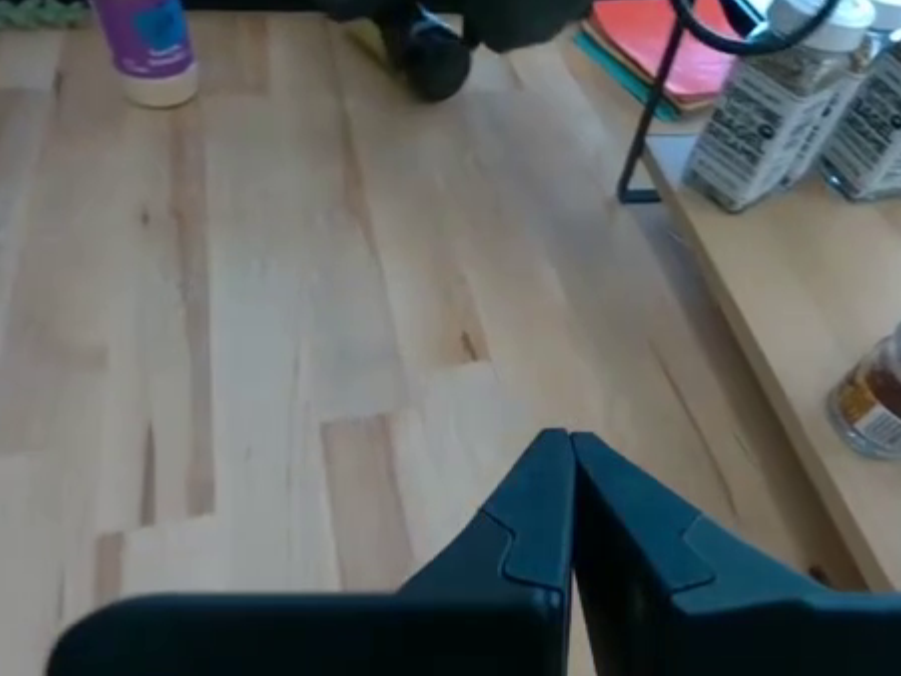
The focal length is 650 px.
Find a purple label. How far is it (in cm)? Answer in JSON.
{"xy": [144, 23], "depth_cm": 35.8}
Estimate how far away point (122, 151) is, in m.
0.373
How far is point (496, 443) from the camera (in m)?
0.299
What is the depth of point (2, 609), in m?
0.227
